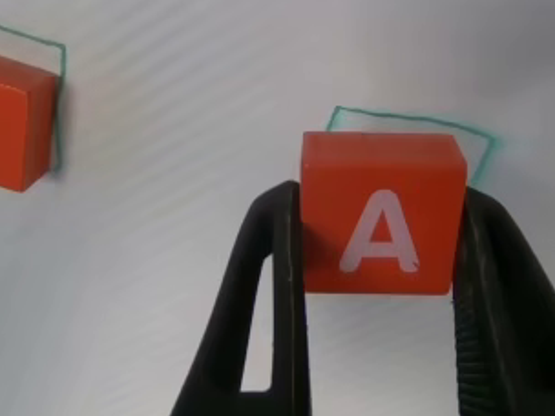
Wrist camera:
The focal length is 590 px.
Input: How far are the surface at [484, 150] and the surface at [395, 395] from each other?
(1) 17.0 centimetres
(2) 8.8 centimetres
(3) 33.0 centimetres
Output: (2)
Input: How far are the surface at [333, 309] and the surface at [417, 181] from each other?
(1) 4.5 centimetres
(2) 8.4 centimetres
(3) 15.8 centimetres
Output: (2)
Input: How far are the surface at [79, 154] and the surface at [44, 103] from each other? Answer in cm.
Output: 1.7 centimetres
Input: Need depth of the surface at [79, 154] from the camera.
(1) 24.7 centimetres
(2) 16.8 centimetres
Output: (2)
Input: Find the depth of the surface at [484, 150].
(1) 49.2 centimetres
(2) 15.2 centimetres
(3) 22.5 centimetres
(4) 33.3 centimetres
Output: (2)
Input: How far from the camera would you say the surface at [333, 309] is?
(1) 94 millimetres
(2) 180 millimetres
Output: (2)
